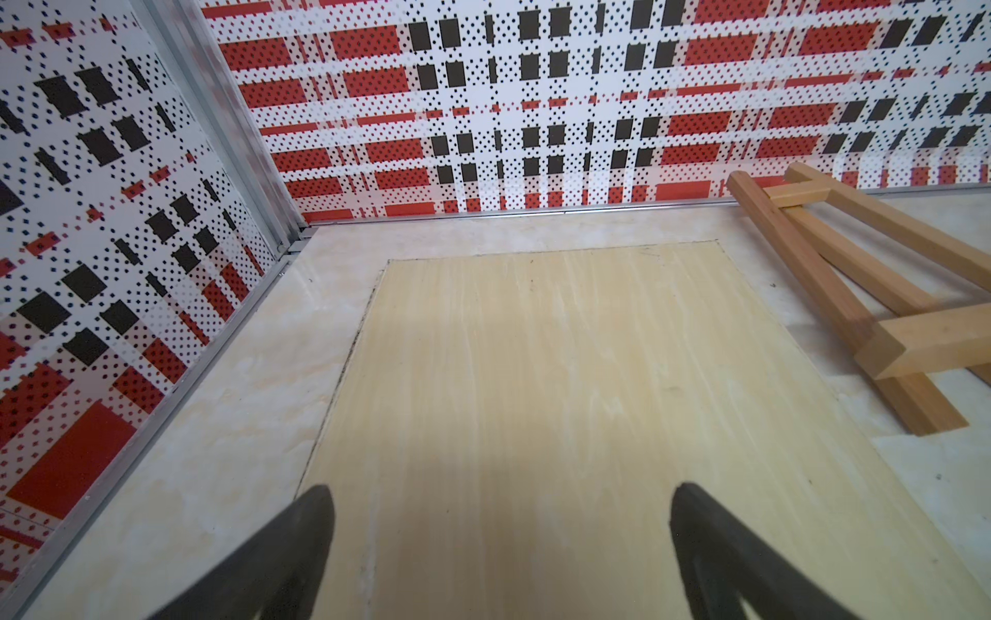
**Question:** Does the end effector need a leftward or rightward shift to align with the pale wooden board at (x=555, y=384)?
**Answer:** right

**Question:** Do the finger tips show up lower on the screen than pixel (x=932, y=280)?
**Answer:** yes

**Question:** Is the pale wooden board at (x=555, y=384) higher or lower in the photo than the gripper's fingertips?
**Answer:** higher

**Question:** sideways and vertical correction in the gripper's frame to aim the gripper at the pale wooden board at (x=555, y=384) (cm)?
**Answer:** right 3.7 cm and down 6.2 cm

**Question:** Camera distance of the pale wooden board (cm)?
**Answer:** 23.6 cm

